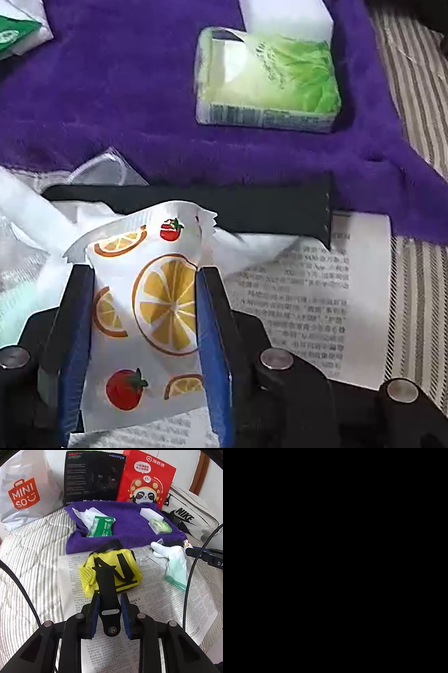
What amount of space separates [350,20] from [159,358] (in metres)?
0.23

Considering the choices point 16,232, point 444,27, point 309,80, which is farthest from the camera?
point 444,27

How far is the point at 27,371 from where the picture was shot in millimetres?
73

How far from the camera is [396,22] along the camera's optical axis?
297 millimetres

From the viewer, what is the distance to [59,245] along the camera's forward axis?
158mm

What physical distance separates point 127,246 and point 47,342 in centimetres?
4.2

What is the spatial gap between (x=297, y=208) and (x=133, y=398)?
0.339 ft

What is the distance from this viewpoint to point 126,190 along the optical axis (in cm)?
18.3

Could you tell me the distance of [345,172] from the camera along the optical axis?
17.5 cm

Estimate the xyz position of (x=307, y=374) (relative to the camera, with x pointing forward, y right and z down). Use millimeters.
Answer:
(80, 17, 30)

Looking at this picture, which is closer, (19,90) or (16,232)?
(16,232)

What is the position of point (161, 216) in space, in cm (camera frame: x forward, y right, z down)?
(12.2, -1.8, -0.2)

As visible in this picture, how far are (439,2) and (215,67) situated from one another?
225mm

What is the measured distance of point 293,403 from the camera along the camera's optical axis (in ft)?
0.23

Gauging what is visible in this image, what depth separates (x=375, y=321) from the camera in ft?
0.57

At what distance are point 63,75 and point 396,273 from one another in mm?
224

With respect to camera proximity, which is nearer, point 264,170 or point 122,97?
point 264,170

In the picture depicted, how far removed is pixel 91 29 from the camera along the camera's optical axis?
0.864 feet

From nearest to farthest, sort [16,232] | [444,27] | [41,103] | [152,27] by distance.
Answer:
[16,232] < [41,103] < [152,27] < [444,27]

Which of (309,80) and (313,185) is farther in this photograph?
(309,80)

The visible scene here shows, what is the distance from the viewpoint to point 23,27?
0.800 ft

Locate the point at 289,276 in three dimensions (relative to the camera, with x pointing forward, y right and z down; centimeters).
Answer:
(18.4, 2.9, 2.3)

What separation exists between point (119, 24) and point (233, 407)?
0.27 metres
